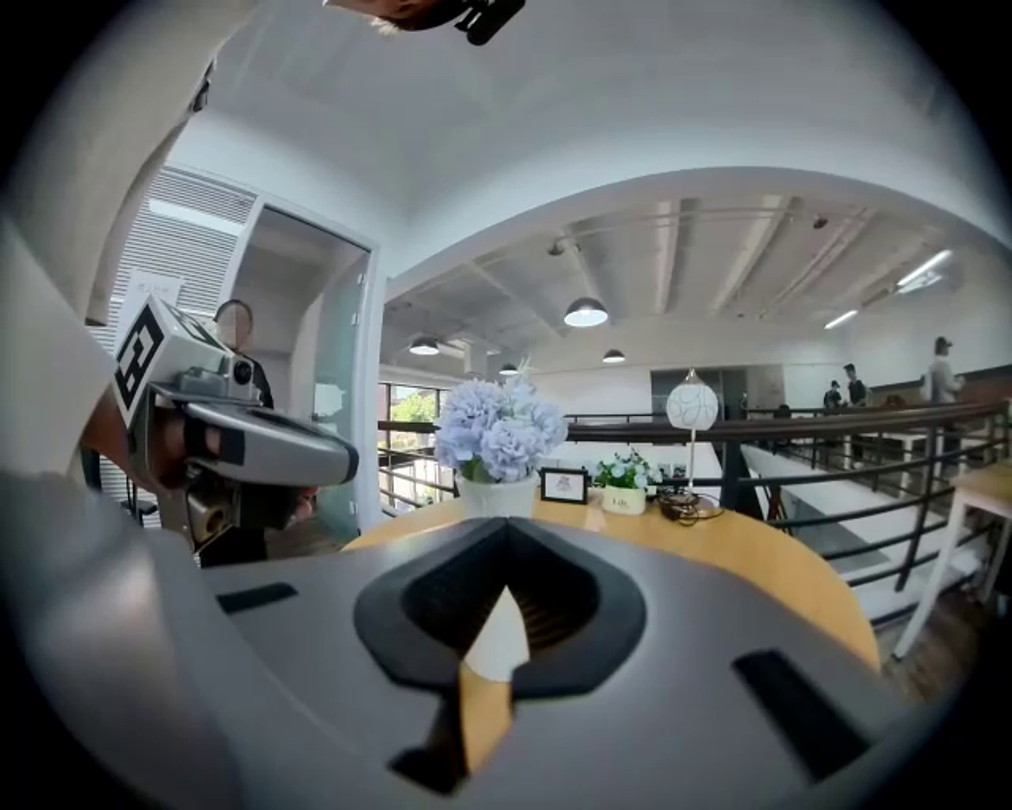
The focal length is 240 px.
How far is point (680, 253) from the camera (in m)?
2.855
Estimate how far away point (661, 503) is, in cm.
56.7
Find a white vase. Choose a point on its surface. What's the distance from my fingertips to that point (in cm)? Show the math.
Where the fingertips would meet: pixel (491, 514), depth ~ 10.7 cm
White vase: pixel (495, 494), depth ~ 18.7 cm
Ahead = object depth - fingertip depth = 18.7 - 10.7 = 8.0 cm
Right of the fingertips ~ -0.1 cm
Down from the fingertips ~ 2.2 cm
Straight-line distance = sqrt(ahead**2 + right**2 + down**2) = sqrt(8.0**2 + (-0.1)**2 + 2.2**2) = 8.3 cm
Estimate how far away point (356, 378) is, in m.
1.452
